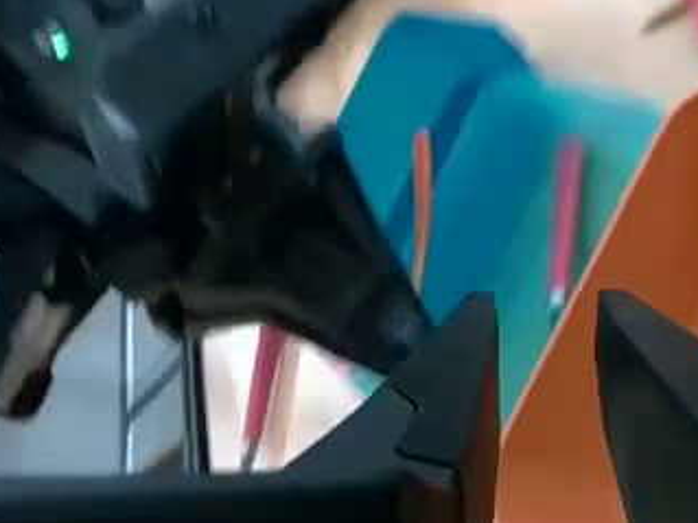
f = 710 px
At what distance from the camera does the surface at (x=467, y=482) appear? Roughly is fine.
6 cm.
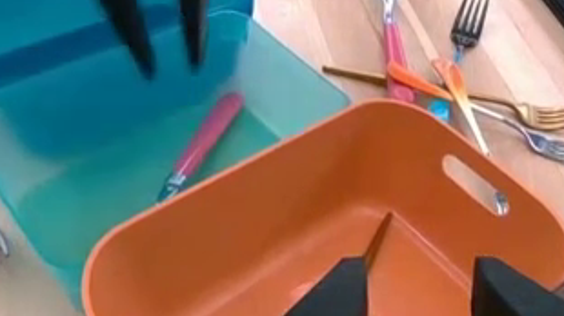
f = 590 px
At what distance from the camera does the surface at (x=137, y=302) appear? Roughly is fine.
29 cm.
